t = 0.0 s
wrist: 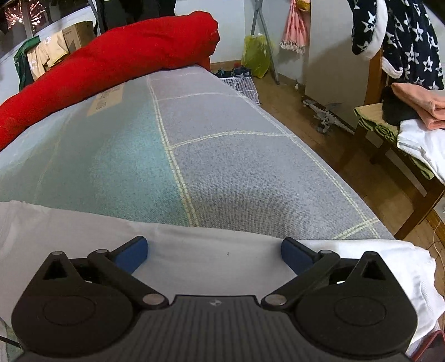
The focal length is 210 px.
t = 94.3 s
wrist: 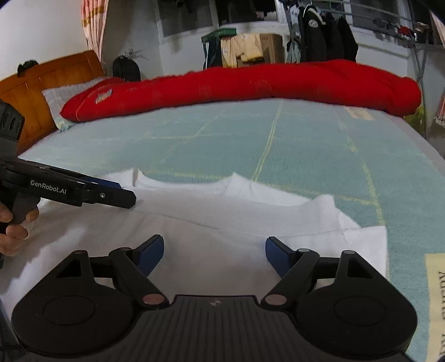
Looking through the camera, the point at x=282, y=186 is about 22.9 cm away.
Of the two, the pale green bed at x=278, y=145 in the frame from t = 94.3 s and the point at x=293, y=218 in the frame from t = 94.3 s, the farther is the pale green bed at x=278, y=145 in the frame from t = 94.3 s.
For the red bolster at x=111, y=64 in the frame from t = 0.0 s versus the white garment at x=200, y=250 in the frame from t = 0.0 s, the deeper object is the red bolster.
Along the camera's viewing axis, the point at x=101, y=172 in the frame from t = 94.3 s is 33.2 cm out.
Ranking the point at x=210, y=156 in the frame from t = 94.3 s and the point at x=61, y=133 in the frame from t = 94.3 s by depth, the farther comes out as the point at x=61, y=133 in the frame from t = 94.3 s.
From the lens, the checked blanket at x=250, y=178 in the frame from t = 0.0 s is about 17.7 cm away.
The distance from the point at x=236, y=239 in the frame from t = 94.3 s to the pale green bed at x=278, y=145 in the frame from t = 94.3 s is 21.4 cm.
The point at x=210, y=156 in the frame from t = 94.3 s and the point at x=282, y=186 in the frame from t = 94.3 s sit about 12.7 cm from each other.
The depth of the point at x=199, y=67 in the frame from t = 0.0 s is 48.0 cm.
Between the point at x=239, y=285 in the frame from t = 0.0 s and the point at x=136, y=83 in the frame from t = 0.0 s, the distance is 44.3 cm.
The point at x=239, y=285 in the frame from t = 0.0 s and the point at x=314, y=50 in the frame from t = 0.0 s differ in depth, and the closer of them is the point at x=239, y=285 in the frame from t = 0.0 s.
